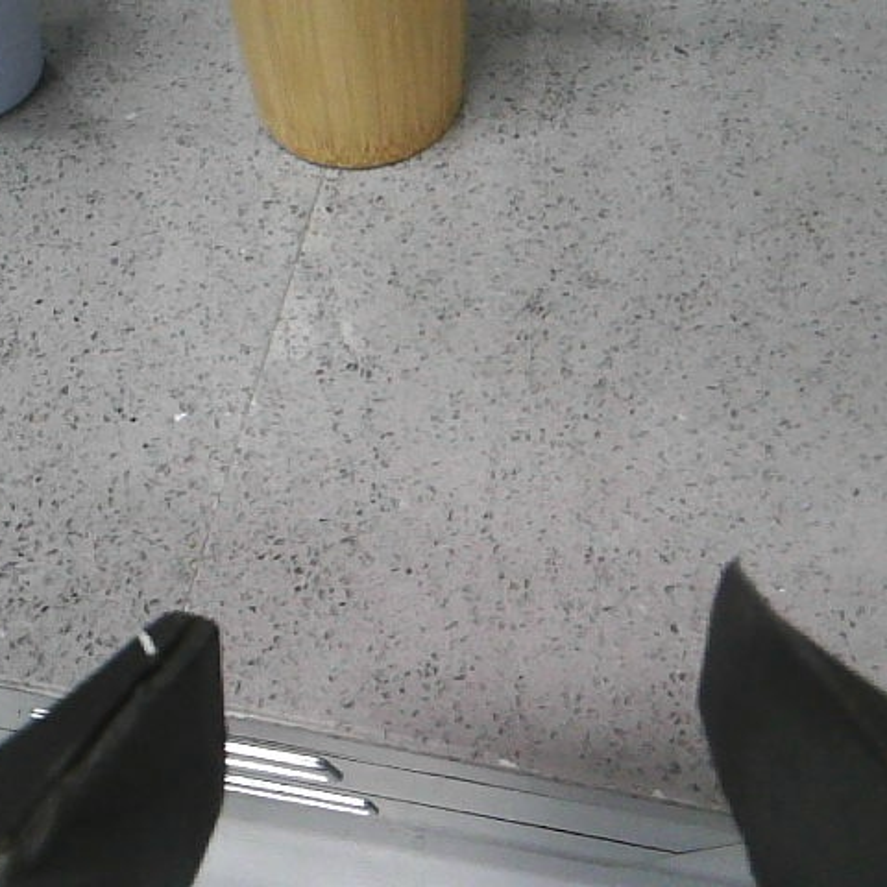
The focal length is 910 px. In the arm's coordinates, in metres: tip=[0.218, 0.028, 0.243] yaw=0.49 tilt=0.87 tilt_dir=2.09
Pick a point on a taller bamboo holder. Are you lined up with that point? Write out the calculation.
Taller bamboo holder: pixel (357, 78)
Spot straight below the gripper: (481, 806)
Error right in the image ~ -0.032 m
Error up in the image ~ 0.213 m
Image right, in the arm's axes = (cos(yaw), sin(yaw)) = (cos(0.49), sin(0.49)) = (0.882, 0.471)
Image up, in the arm's axes = (-sin(yaw), cos(yaw)) = (-0.471, 0.882)
Move = error right * image right + error up * image up = -0.032 * (0.882, 0.471) + 0.213 * (-0.471, 0.882) = (-0.129, 0.173) m
New position = tip + move = (0.218, 0.028) + (-0.129, 0.173) = (0.089, 0.201) m
Length of the move = sqrt((-0.129)**2 + 0.173**2) = 0.216 m
Lined up (within 0.02 m)? 0.216 >= 0.02, so no
